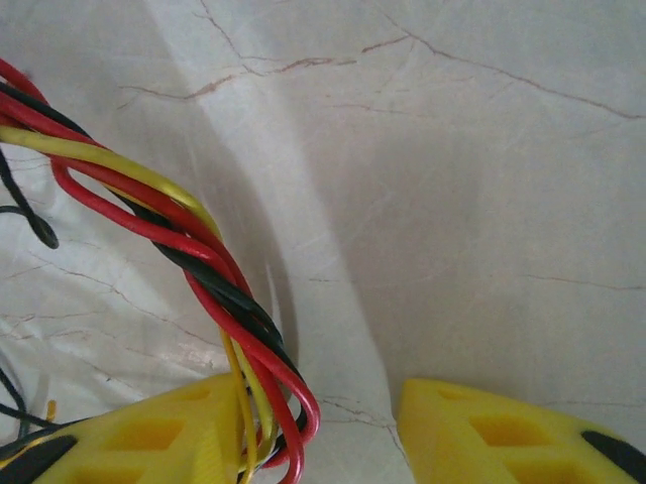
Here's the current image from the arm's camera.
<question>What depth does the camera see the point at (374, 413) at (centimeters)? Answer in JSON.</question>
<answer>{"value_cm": 9.2}</answer>
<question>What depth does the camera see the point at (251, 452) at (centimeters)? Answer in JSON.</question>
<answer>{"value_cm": 9.0}</answer>
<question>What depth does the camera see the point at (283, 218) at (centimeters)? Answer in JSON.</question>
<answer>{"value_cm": 9.1}</answer>
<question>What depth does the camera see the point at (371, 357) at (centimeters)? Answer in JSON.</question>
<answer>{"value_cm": 9.1}</answer>
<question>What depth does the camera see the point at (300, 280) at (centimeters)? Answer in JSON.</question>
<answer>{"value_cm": 9.2}</answer>
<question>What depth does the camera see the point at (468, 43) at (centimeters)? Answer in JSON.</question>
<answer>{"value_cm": 7.8}</answer>
